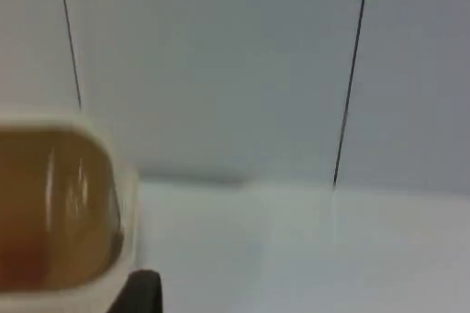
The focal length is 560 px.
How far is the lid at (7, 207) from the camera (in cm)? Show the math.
Actual span ≈ 16.0 cm
Edges: (7, 126), (7, 292)
Span in the image = 292 - 126 = 166 px
Distance from the camera = focal length * actual span / span in the image = 560 * 16.0 / 166 = 54.0 cm
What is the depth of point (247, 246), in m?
0.763
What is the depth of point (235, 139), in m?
0.864
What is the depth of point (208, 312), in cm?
66.1
